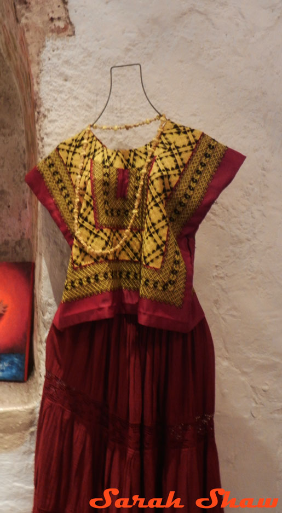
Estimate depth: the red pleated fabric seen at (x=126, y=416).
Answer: 1.67 m.
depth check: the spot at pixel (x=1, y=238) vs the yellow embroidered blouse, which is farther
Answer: The spot at pixel (x=1, y=238).
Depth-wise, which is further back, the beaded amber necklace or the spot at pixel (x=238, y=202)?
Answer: The spot at pixel (x=238, y=202).
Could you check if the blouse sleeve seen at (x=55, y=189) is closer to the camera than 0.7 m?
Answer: No.
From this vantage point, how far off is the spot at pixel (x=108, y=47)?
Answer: 1.94 m.
